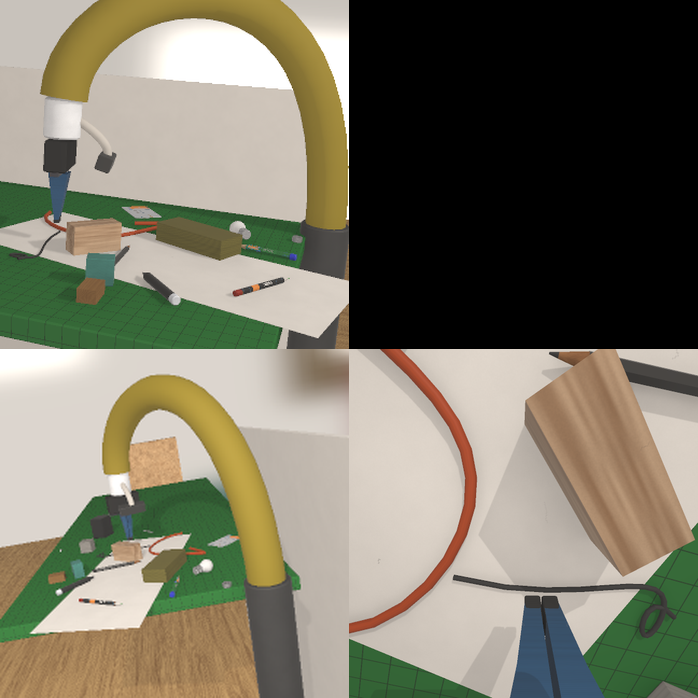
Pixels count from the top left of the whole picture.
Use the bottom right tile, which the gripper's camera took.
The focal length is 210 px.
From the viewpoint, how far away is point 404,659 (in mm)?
155

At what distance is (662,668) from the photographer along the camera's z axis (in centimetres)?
15.9

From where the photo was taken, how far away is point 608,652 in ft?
0.507

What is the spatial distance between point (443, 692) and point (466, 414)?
20.6 centimetres

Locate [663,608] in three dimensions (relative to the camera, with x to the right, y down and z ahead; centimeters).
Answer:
(9.5, 5.8, 13.9)

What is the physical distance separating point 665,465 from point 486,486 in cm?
10.2

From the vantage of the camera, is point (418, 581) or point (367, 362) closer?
point (367, 362)

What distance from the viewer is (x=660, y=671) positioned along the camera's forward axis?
0.160m

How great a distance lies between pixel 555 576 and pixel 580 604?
1.14 inches

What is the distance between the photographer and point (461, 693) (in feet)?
0.545

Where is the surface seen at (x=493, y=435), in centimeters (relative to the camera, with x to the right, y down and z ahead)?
(-1.6, -4.8, 11.1)

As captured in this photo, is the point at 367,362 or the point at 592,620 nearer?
the point at 367,362

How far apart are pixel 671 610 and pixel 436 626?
167mm

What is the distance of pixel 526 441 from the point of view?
0.369 ft

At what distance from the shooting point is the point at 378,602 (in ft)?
0.463

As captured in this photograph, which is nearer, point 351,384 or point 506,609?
point 351,384

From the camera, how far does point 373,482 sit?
11.8 cm
